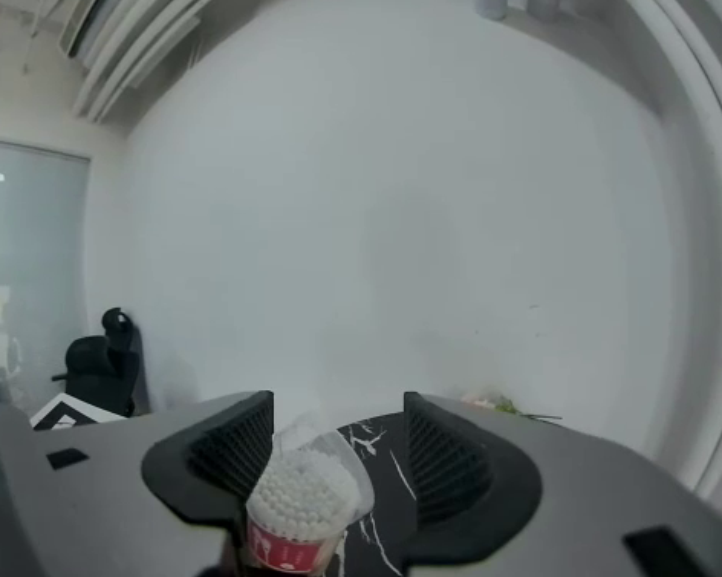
What distance is the surface at (x=191, y=204) from the camera at?
A: 207.8 cm
B: 94.5 cm
B: 94.5 cm
What's the camera-distance offset of the surface at (x=155, y=314) beyond the surface at (x=271, y=83)?
A: 35.4 cm
B: 20.4 cm
A: 35.4 cm
Can you estimate how far the surface at (x=155, y=314) is from the surface at (x=191, y=204)?
A: 246.5 cm
B: 136.3 cm
C: 75.4 cm
C: 75.4 cm
